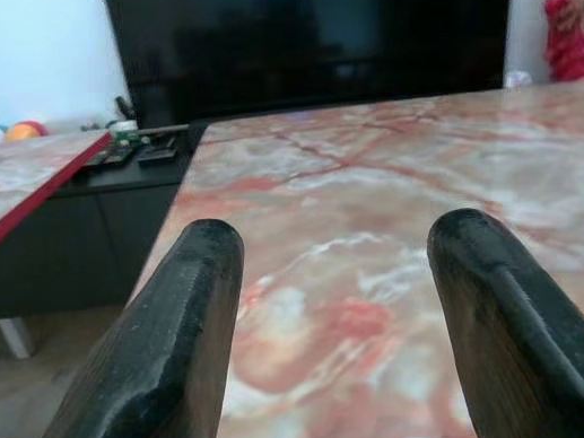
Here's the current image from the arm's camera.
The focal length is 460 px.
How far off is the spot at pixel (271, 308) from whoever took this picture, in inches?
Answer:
Estimated at 12.4 inches.
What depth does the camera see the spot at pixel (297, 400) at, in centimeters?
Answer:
24.0 centimeters or so.
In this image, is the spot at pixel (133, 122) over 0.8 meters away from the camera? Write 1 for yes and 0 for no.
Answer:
1
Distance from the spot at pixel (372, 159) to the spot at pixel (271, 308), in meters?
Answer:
Just about 0.314 meters.
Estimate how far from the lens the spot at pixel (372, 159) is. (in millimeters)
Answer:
Looks like 573 millimeters.
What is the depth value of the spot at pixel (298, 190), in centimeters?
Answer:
The depth is 50.7 centimeters.
